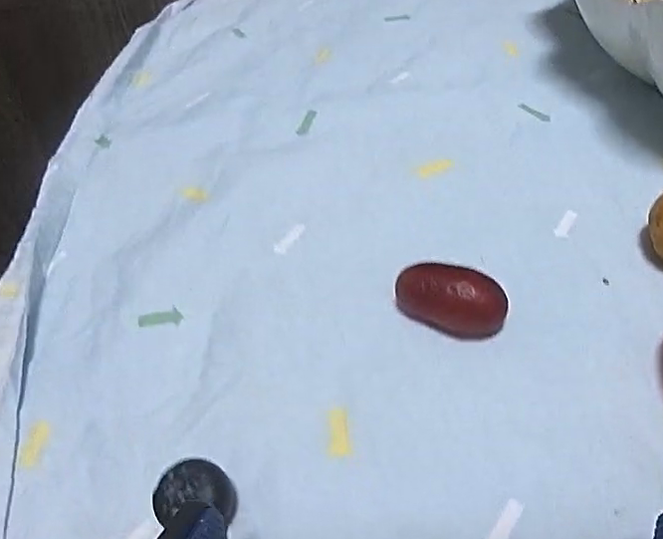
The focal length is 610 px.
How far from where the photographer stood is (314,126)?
0.258m

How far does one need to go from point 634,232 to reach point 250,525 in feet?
0.519

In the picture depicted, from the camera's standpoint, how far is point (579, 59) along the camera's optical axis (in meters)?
0.281

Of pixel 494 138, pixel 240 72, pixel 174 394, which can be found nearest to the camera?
pixel 174 394

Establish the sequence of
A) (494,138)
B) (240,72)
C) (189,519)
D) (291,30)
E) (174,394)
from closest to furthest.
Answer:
(189,519), (174,394), (494,138), (240,72), (291,30)

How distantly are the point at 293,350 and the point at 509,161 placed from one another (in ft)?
0.375

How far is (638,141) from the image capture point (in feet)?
0.755

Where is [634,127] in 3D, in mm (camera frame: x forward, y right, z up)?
(238, 129, 66)

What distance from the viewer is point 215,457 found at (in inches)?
6.24

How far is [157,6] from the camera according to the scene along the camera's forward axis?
44.3 centimetres

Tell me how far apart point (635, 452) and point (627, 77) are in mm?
203

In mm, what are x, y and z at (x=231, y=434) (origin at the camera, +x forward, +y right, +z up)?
(163, -28, -45)

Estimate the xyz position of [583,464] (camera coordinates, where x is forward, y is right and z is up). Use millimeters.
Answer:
(141, 64, -50)

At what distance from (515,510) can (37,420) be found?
0.145 metres

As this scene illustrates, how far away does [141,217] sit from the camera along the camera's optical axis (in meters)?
0.231

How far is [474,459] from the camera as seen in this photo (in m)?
0.148

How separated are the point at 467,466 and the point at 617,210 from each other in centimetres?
11.5

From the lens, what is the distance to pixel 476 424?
0.507ft

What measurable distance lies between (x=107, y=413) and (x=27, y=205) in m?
0.381

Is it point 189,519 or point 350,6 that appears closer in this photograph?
point 189,519

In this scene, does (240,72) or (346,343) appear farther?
(240,72)

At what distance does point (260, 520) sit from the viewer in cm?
14.4

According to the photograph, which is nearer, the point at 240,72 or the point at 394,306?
the point at 394,306
